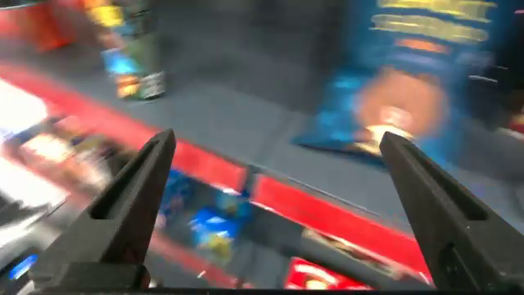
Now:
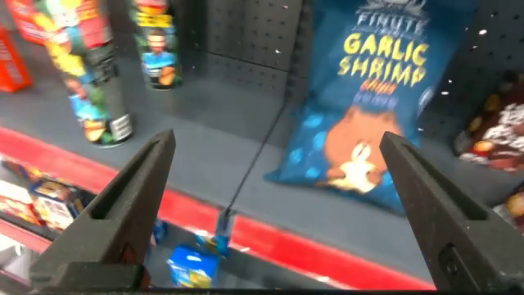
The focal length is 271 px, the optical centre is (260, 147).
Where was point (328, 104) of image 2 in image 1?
[360, 65]
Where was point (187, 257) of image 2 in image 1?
[210, 220]
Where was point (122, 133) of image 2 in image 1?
[156, 89]
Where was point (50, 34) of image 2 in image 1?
out of view
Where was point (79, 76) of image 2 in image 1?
[117, 27]
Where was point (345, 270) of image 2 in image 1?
[367, 234]
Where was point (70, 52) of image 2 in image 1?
[111, 3]
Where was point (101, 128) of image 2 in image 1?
[136, 83]
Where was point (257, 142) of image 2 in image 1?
[285, 107]
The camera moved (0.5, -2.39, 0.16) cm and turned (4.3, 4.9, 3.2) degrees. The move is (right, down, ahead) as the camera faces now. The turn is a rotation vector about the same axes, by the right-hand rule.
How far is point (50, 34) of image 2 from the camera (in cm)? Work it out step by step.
In image 1: out of view, so can't triangulate
Depth ≈ 27.8 cm
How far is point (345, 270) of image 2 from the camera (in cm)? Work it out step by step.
In image 1: (367, 234)
Lens distortion: small
Without the rotation = (367, 234) rotated by (-4.3, -4.9, -3.2) degrees = (349, 248)
Shift in y = 248 - 270 = -22 px
Pixels from centre = 248 - 147 = 101 px
Depth = (focal length · move down - pixels from centre · move ahead) / shift = (271 · (-2.39) - 101 · 0.16) / (-22) = (-647.69 - 16.16) / (-22) = -663.85 / (-22) = 30.2 cm
